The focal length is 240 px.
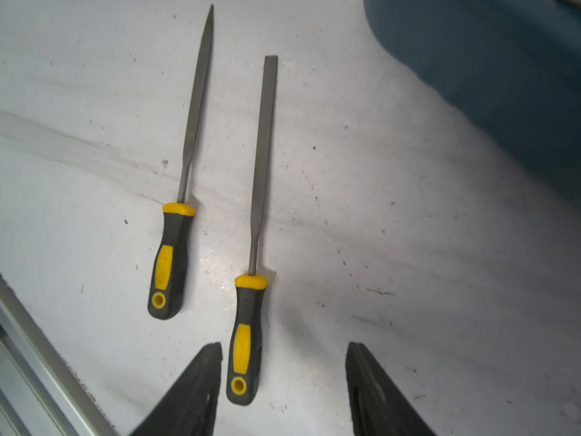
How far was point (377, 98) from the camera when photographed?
0.130 meters

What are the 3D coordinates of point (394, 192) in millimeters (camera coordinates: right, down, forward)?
(53, -12, 126)

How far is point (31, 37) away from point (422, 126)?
273mm

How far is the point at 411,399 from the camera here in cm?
12.0

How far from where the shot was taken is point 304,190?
0.134m

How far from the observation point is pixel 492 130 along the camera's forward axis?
0.120 meters

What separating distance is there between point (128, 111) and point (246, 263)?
121 mm

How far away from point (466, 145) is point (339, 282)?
0.089m

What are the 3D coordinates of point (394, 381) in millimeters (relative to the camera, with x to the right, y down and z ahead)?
(52, 76, 122)

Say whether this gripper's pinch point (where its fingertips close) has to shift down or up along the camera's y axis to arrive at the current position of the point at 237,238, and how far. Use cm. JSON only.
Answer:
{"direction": "up", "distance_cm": 4.0}

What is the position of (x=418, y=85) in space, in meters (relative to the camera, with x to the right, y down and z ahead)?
(0.066, -0.064, 0.127)

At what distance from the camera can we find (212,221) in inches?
5.63

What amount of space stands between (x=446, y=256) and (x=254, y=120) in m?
0.122

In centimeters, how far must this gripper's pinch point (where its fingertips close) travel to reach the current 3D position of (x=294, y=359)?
4.1

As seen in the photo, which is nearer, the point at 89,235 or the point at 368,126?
the point at 368,126

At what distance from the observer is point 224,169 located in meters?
0.143

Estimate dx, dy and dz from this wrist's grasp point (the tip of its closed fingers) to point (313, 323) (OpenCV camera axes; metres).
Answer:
(0.013, 0.002, 0.035)

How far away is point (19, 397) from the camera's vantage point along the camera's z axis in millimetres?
162

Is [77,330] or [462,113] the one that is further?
[77,330]

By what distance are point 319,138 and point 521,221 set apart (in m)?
0.103

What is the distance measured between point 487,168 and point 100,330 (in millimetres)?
237

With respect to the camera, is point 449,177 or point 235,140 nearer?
point 449,177

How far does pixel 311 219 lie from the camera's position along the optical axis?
13.3 centimetres

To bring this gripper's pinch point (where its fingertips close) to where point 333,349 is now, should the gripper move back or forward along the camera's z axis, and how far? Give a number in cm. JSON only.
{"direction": "forward", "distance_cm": 3.2}

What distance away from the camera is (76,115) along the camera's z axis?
163 millimetres
